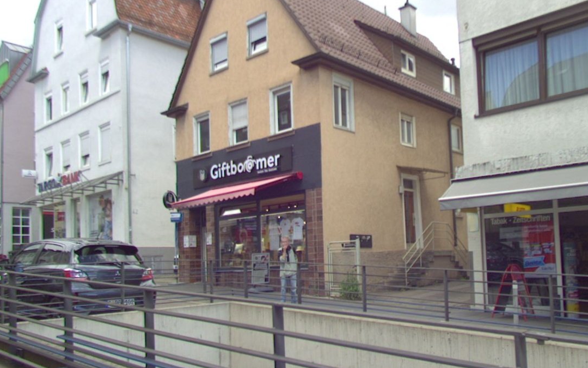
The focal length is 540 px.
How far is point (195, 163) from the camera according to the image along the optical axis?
65.3 ft

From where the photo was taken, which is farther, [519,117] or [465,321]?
[519,117]

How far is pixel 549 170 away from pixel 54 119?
2537cm

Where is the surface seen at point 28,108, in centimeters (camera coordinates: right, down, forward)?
(-1655, -453, 3493)

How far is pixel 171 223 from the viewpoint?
65.7 ft

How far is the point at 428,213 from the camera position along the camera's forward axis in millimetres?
19472

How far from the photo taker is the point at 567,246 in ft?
36.4

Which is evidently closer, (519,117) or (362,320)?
(362,320)

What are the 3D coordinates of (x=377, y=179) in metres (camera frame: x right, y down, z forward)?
(2.71, -0.14, 17.49)

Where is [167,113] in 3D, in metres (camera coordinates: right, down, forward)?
(-4.68, -2.53, 20.75)

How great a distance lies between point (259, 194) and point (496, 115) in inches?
309

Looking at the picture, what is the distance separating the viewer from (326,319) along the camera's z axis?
439 inches

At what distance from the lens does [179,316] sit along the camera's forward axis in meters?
11.5

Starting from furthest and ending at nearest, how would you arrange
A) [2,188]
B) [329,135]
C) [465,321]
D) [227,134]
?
[2,188] > [227,134] > [329,135] > [465,321]

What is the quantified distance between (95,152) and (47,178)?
18.5 feet

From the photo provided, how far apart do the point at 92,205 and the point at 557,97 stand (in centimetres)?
2064

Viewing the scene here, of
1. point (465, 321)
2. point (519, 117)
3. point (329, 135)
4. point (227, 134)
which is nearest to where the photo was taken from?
point (465, 321)

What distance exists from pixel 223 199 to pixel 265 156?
8.01ft

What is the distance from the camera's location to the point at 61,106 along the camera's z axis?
28.2 meters

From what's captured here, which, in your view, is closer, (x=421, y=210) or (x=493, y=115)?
(x=493, y=115)

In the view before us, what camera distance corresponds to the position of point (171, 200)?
66.2ft

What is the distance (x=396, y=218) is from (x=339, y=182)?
3041 mm

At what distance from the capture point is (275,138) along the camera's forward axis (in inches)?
669
